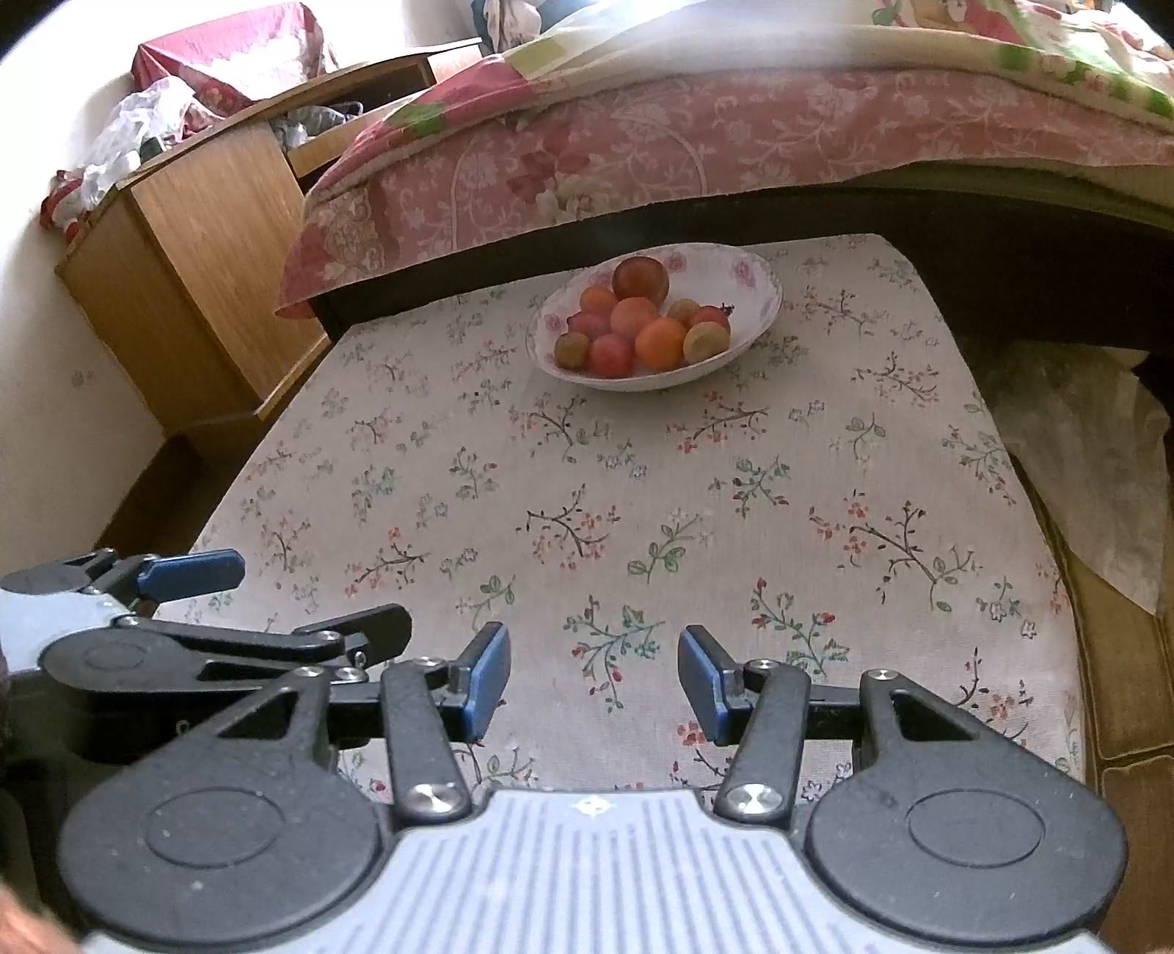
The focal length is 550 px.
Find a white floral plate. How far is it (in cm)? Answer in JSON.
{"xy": [731, 276], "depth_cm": 38.1}
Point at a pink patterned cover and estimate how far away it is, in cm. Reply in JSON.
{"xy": [735, 130], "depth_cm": 36.7}
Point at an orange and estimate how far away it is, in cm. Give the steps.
Location: (662, 339)
Opposite edges: (635, 341), (682, 347)
Size in pixels = √((682 - 635)² + (347 - 341)²) = 47 px
Physical size ≈ 3.0 cm
Depth = focal length × physical size / size in pixels = 550 × 3.0 / 47 = 35.1 cm
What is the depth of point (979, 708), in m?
0.167
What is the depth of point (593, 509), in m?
0.300
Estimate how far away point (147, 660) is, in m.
0.102
